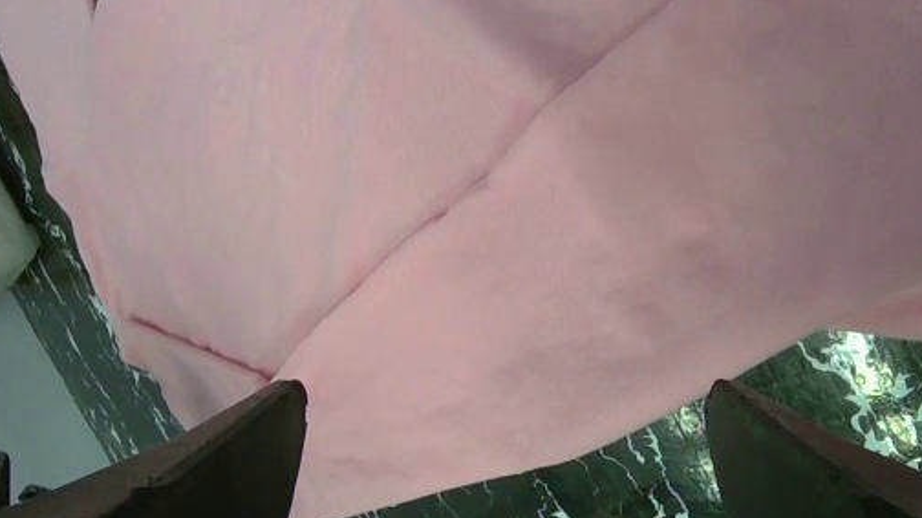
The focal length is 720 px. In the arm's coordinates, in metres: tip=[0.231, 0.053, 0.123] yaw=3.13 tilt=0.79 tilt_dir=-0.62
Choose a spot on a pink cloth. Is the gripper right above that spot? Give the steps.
Pink cloth: pixel (494, 149)
Going straight down, the gripper lands at: (704, 256)
Error right in the picture ≈ -0.091 m
Error up in the picture ≈ 0.017 m
Picture right, in the arm's axes = (cos(yaw), sin(yaw)) = (cos(3.13), sin(3.13)) = (-1.000, 0.012)
Picture up, in the arm's axes = (-sin(yaw), cos(yaw)) = (-0.012, -1.000)
Move = error right * picture right + error up * picture up = -0.091 * (-1.000, 0.012) + 0.017 * (-0.012, -1.000) = (0.091, -0.018) m
New position = tip + move = (0.231, 0.053) + (0.091, -0.018) = (0.322, 0.035) m
Distance to move = sqrt(0.091^2 + (-0.018)^2) = 0.093 m
Lined up (within 0.02 m)? 0.093 >= 0.02, so no
